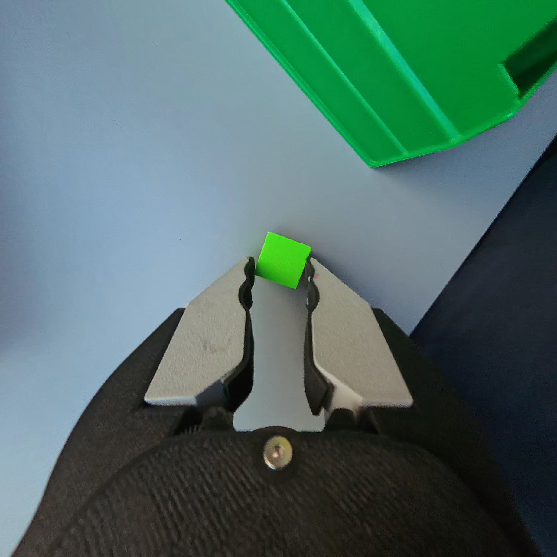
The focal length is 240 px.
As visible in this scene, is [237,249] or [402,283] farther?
[402,283]

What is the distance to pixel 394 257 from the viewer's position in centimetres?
17.5

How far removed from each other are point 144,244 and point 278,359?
11.5 cm

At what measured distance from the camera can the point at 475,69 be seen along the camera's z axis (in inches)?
3.67

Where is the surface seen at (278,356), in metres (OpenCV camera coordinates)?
(0.000, 0.055, 0.169)

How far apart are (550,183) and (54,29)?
307mm

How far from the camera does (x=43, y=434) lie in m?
0.15

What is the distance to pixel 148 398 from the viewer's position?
6.3cm

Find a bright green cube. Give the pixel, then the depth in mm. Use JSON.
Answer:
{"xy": [282, 259], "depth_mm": 131}

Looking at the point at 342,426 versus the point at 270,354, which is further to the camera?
the point at 270,354

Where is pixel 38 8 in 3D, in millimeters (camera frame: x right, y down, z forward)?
(-123, -138, 128)

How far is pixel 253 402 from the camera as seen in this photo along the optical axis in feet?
0.56

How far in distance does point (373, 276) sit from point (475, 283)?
7.1 centimetres

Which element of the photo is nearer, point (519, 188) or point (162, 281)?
point (162, 281)

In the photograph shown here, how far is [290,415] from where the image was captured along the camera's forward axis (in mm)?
175

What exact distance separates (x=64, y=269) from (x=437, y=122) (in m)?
0.21

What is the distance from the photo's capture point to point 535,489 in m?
0.12

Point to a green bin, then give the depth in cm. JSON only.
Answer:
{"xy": [399, 71], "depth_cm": 10.9}

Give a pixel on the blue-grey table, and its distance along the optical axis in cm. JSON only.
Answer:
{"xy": [116, 149], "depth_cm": 14.1}

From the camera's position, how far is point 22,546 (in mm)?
41
